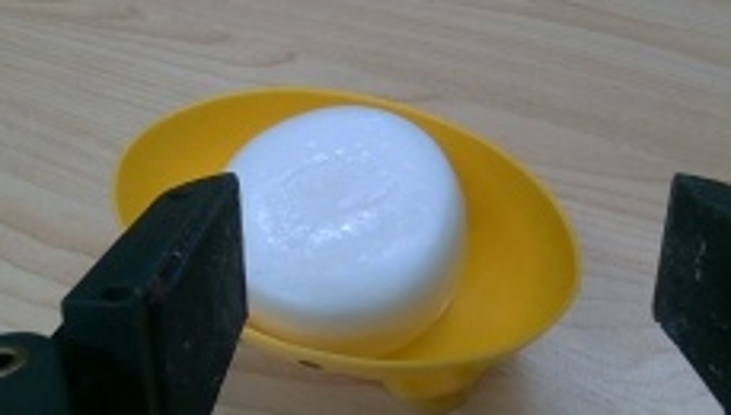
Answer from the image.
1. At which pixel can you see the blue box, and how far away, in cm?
I can't find the blue box in this picture.
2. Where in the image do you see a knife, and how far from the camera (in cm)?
I can't see the knife here.
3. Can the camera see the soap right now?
yes
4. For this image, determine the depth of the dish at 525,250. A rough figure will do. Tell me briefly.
I'd say 18 cm.
